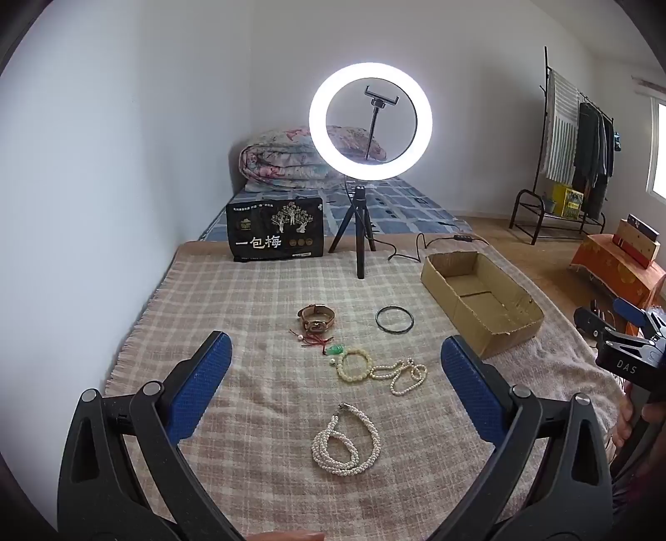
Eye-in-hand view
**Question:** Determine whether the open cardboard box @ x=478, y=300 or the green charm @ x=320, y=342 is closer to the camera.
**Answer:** the green charm

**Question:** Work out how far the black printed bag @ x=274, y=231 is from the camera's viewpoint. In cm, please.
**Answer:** 60.0 cm

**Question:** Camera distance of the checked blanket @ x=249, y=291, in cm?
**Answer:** 51.0 cm

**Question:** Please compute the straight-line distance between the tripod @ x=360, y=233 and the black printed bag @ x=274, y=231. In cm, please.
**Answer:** 20.3 cm

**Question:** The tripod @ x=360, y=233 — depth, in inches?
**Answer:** 22.7 in

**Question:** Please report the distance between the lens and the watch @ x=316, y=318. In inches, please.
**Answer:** 17.8 in

